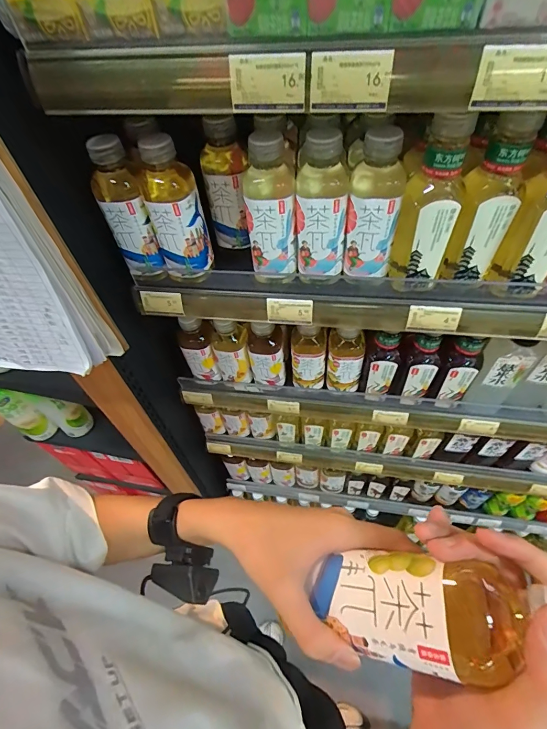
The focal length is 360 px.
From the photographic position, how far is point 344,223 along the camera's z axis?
44.6 centimetres

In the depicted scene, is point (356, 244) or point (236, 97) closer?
point (236, 97)

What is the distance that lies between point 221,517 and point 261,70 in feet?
1.277

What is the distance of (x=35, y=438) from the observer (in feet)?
3.326

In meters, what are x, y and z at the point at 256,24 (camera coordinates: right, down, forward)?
(-0.014, -0.282, 0.301)

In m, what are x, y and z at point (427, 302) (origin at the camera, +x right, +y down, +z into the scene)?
(0.208, -0.083, 0.487)

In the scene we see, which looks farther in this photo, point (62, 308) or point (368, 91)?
point (62, 308)

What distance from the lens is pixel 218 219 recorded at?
0.530m

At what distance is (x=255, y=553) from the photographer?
0.919ft

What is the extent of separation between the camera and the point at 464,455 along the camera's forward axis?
81.7 centimetres

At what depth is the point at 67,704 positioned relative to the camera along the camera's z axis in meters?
0.207

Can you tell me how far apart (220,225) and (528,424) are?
0.642 meters

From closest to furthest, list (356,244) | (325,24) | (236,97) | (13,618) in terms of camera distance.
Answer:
(13,618), (325,24), (236,97), (356,244)

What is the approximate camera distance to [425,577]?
8.63 inches

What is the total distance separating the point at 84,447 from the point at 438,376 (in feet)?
3.089

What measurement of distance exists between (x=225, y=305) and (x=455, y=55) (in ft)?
1.212

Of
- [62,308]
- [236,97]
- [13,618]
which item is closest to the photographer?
[13,618]

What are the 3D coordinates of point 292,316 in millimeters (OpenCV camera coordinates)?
(27, -70, 531)

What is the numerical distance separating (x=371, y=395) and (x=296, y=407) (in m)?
0.152

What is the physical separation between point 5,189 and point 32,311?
14.4cm

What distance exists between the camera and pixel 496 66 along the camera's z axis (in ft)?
0.923

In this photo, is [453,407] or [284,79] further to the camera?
[453,407]

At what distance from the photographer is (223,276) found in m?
0.514
